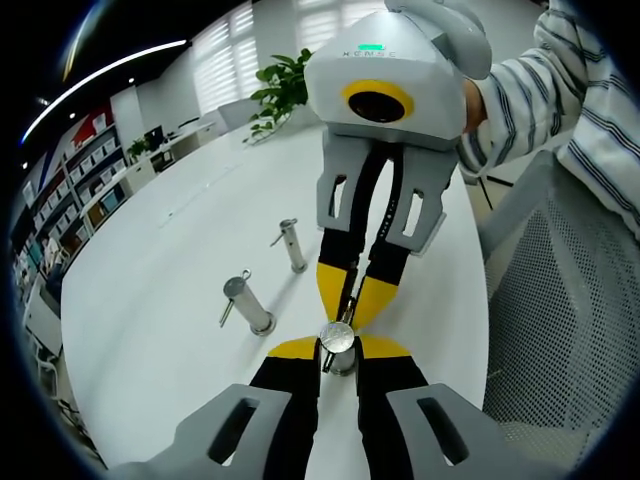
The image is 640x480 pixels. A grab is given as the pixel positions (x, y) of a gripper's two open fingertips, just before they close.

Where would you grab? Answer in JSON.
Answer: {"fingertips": [[227, 356], [267, 274]]}

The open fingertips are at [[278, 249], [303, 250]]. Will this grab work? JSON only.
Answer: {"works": true}

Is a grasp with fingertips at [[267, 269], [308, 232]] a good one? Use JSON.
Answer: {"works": true}

